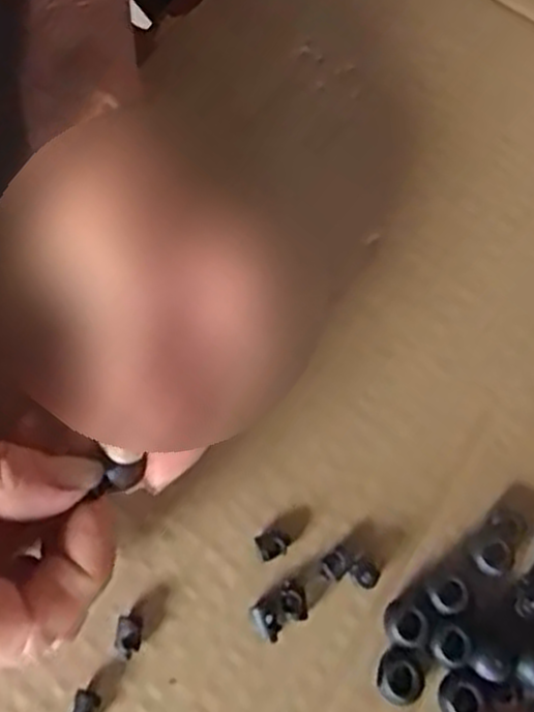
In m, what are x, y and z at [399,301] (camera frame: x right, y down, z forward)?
(0.054, -0.024, 0.336)

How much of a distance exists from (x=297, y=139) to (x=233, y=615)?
18.9 cm

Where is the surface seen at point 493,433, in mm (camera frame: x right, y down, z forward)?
(86, 26, 331)

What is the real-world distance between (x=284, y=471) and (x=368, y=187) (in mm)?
123

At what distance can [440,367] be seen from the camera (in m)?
0.33

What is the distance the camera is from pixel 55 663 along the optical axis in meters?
0.30

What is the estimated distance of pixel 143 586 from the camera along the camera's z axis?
30.5 cm

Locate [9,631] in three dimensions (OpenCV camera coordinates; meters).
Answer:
(-0.069, 0.070, 0.235)

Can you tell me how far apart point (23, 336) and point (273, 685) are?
145 mm

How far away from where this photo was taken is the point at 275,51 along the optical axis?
0.36 m

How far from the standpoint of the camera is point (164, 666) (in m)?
0.30

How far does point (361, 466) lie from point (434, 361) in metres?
0.05

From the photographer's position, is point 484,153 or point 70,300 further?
point 484,153

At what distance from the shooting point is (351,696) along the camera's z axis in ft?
1.01

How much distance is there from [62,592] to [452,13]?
30.0 cm

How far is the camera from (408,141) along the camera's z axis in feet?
1.17

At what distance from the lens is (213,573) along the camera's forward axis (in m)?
0.31

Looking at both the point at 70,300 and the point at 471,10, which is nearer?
the point at 70,300

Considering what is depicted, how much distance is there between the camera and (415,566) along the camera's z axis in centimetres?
31.5

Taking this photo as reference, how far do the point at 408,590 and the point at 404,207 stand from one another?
147mm
